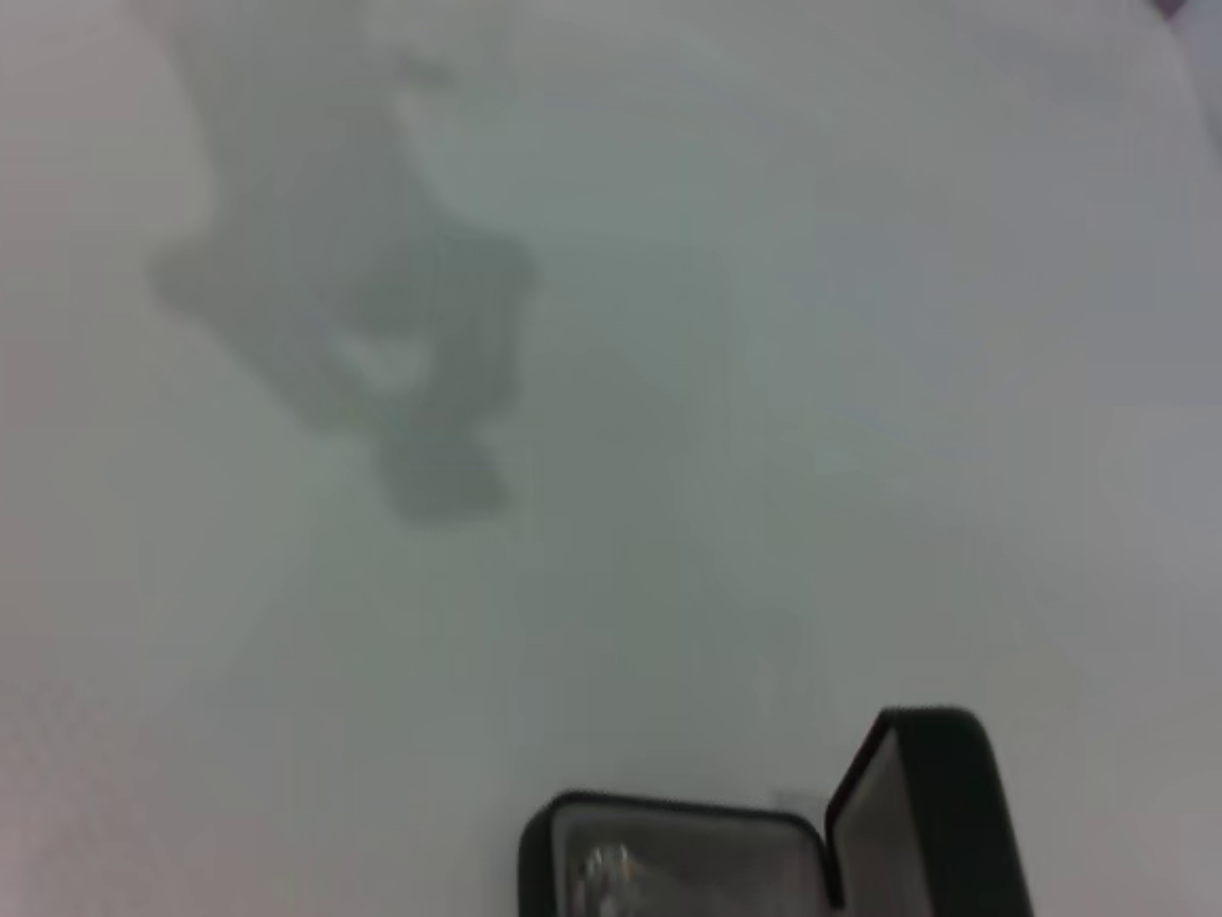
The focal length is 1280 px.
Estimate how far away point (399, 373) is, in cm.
30.3
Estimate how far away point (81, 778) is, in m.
0.23
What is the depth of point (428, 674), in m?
0.27
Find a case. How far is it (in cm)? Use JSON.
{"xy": [663, 909], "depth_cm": 25.8}
